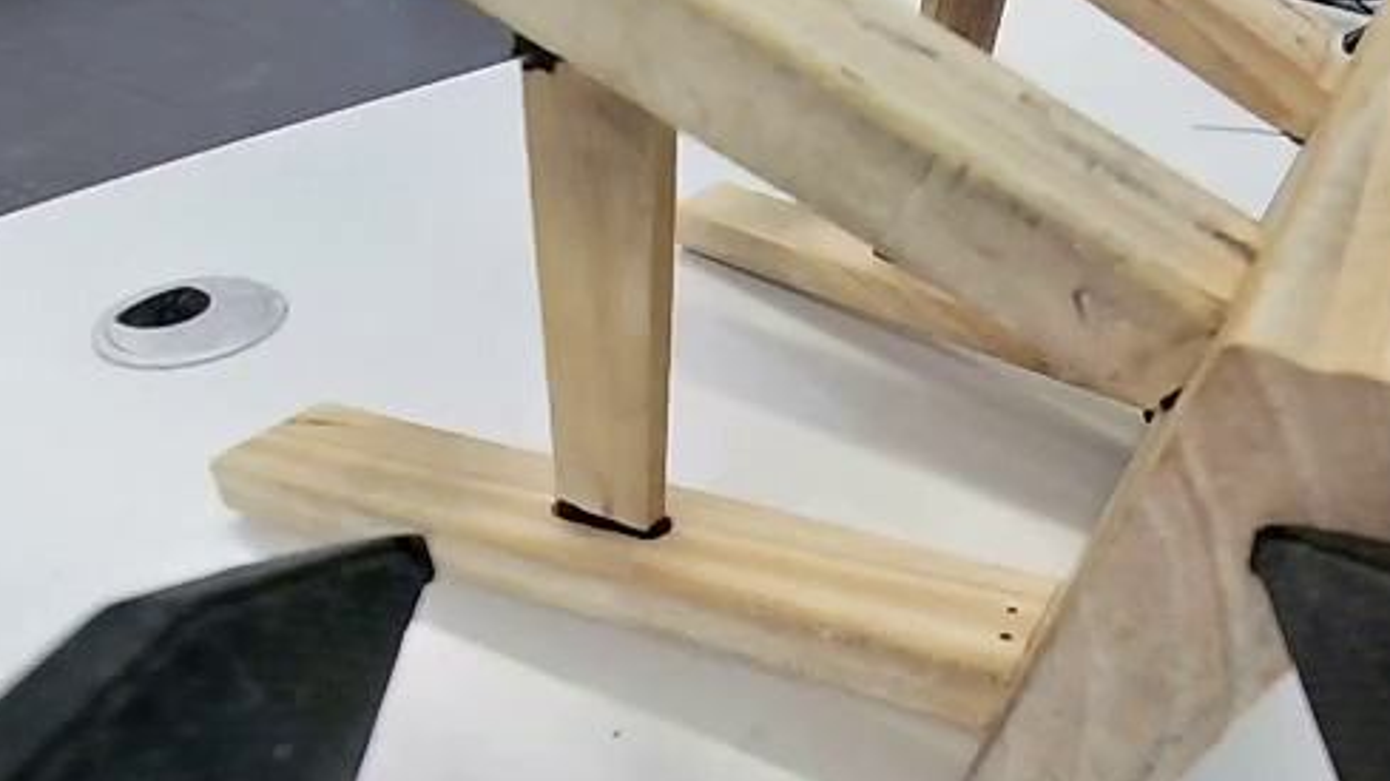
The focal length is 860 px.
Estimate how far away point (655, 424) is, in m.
0.199
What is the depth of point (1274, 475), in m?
0.093
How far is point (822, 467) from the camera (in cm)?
28.3
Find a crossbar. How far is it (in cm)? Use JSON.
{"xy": [606, 288], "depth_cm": 18.0}
